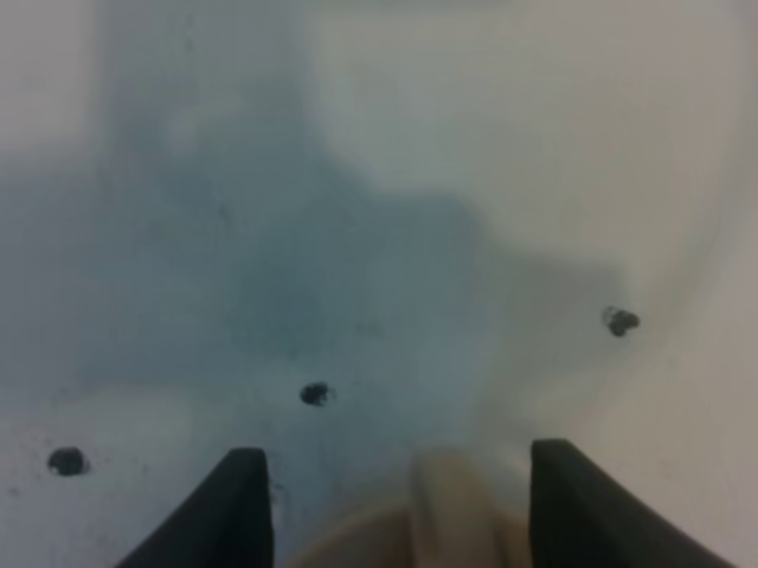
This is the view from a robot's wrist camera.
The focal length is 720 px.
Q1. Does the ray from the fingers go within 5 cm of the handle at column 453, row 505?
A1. Yes

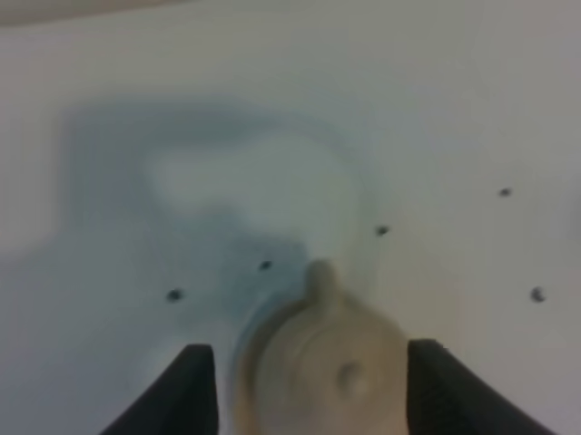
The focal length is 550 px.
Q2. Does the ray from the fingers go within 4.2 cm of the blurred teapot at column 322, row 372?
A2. No

